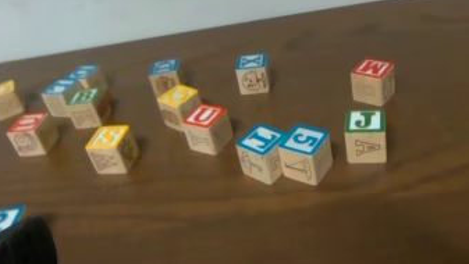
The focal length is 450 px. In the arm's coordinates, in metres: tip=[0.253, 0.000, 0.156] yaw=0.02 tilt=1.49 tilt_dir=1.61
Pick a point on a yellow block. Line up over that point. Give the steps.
Yellow block: pixel (110, 135)
Going straight down, the gripper lands: below the image
Offset right in the image ≈ -0.164 m
Offset up in the image ≈ 0.251 m
Image right, in the arm's axes = (cos(yaw), sin(yaw)) = (cos(0.02), sin(0.02)) = (1.000, 0.020)
Image up, in the arm's axes = (-sin(yaw), cos(yaw)) = (-0.020, 1.000)
Move = offset right * image right + offset up * image up = -0.164 * (1.000, 0.020) + 0.251 * (-0.020, 1.000) = (-0.169, 0.248) m
Target = tip + move = (0.253, 0.000) + (-0.169, 0.248) = (0.084, 0.248) m
Distance to move = sqrt((-0.169)^2 + 0.248^2) = 0.300 m
Lined up to begin with (within 0.02 m)? 0.300 >= 0.02, so no
